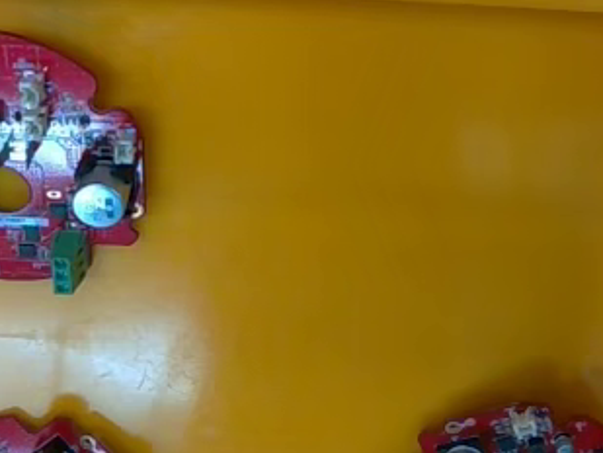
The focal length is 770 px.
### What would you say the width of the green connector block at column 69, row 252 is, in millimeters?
Roughly 12 mm.

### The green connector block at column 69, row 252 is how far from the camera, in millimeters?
It's about 244 mm away.

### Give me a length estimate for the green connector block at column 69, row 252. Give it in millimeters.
About 21 mm.

